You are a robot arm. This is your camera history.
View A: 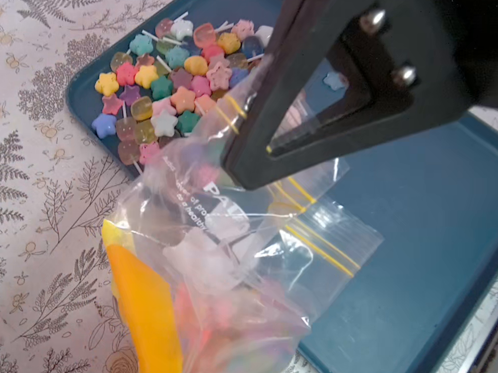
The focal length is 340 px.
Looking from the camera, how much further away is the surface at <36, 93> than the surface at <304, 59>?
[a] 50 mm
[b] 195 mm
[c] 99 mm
b
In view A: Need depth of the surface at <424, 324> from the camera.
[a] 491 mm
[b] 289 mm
b
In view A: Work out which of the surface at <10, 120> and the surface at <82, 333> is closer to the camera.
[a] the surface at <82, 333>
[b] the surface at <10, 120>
a
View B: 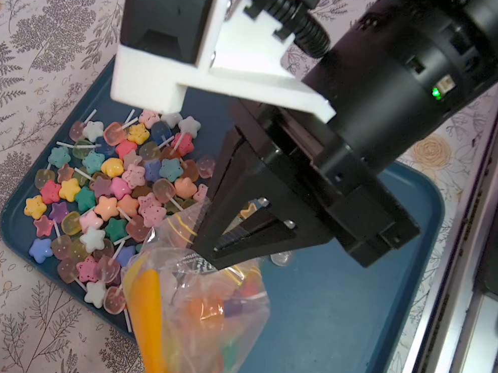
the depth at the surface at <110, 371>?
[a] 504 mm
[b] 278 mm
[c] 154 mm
b
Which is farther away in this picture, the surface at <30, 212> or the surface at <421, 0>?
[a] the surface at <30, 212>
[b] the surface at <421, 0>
a
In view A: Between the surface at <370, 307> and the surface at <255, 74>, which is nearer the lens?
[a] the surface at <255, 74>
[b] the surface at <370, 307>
a
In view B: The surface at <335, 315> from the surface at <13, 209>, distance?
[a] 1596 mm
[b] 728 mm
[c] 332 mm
c
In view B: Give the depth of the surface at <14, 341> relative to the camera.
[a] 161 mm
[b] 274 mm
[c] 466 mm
b
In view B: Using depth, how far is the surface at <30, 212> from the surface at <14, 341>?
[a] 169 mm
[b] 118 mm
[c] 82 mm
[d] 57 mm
b
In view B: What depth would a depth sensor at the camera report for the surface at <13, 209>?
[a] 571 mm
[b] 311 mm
b
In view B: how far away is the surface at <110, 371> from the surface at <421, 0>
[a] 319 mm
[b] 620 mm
a
